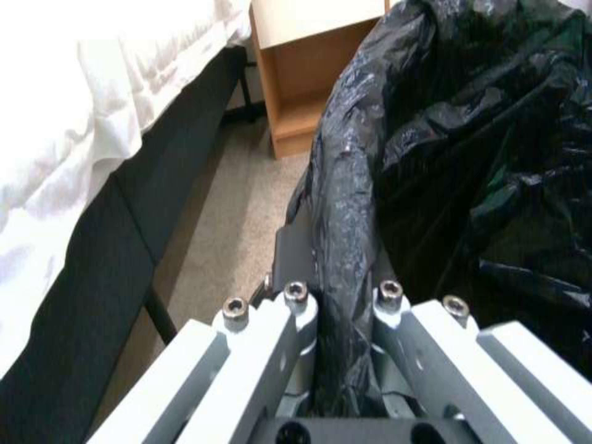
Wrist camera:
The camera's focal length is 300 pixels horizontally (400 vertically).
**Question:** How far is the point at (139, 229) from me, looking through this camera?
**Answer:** 41.7 centimetres

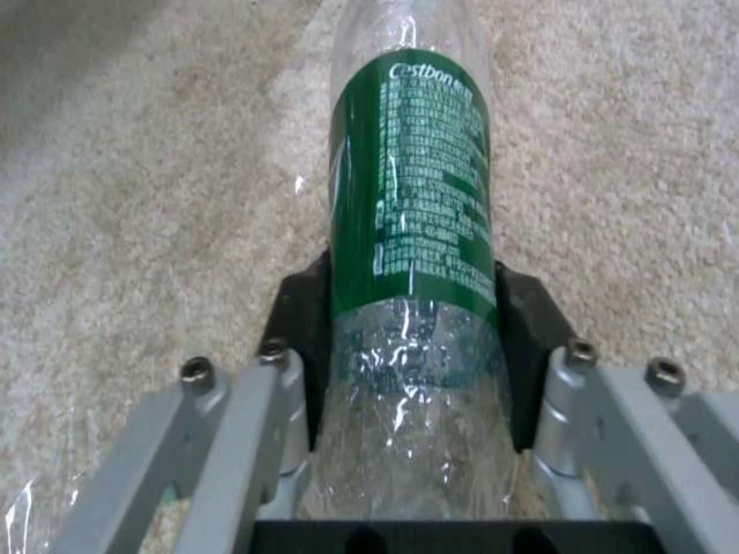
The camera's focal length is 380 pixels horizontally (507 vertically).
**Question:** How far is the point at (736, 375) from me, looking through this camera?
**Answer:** 11.6 centimetres

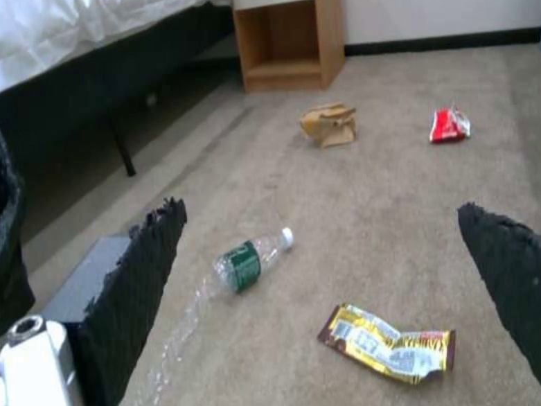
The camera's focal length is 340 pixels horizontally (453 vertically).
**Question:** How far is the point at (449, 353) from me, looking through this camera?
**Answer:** 44.7 centimetres

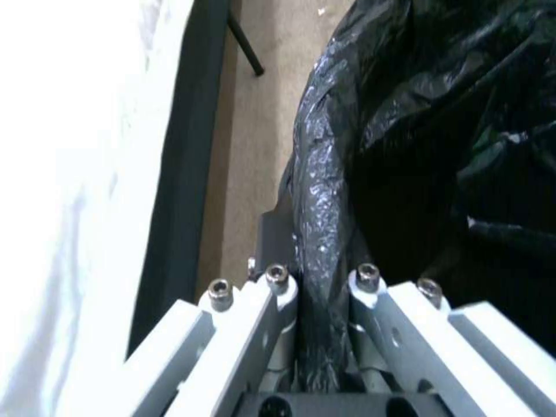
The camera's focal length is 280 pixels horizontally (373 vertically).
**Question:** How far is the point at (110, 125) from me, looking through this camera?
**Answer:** 26.4 centimetres

